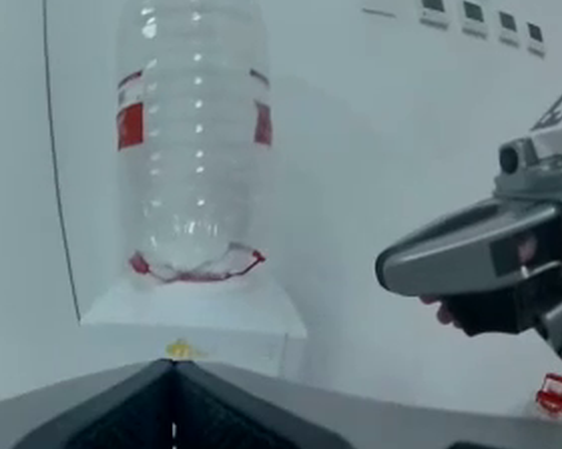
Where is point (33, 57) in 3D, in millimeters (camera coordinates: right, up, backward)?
(-529, 399, -472)

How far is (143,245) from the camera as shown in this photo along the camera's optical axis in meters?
0.398

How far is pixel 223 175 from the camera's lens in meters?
0.401

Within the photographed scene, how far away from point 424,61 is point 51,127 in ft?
2.874

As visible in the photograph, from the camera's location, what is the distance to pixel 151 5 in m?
0.334

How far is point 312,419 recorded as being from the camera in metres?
0.071

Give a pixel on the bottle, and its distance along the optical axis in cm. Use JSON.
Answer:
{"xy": [199, 137], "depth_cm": 38.4}

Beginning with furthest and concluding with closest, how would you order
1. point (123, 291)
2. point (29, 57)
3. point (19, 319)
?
point (19, 319) → point (29, 57) → point (123, 291)

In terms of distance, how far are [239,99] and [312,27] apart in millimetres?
380

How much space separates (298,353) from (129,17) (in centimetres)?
52.0

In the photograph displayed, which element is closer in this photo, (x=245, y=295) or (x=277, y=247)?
(x=245, y=295)

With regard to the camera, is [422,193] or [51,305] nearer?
[51,305]

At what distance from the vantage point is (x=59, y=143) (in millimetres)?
517

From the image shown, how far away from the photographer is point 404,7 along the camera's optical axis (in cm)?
66.9

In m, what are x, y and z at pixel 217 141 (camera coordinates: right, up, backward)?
(-0.079, 0.111, -0.389)

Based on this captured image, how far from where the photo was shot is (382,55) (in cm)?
66.8

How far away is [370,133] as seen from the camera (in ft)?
2.228

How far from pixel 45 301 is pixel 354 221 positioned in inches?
28.83
